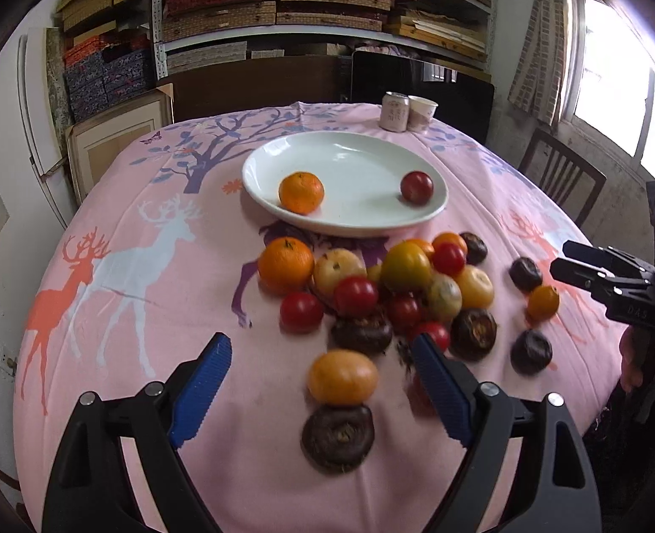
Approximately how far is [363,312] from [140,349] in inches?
6.83

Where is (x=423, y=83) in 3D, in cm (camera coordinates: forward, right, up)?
(106.0, 51.6, 96.6)

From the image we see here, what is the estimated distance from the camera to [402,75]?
1017 mm

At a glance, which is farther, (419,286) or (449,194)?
(449,194)

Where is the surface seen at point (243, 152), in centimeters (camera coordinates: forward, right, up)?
(39.8, -14.2, 19.5)

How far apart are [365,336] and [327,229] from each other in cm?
10.6

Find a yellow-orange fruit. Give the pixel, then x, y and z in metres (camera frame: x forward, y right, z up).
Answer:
[342,376], at (0.133, 0.008, -0.060)

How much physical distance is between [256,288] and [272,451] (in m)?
0.132

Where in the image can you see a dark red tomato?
(417, 187)

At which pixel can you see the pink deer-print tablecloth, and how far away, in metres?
[156, 311], 0.184 metres

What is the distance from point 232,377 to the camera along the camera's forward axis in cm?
15.9

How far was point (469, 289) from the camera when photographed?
0.628 ft

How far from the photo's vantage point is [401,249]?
0.180m

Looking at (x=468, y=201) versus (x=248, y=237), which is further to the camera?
(x=468, y=201)

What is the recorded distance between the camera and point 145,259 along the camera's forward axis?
22.1 centimetres

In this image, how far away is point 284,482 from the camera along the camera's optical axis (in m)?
0.113

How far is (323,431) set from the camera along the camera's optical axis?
12.4 cm

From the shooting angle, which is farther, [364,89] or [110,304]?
[364,89]

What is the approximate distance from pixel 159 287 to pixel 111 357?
0.264 feet

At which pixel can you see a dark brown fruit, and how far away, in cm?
(338, 438), 12.2 cm

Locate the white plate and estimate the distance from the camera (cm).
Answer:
(368, 226), 22.1 cm

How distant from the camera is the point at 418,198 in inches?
11.44
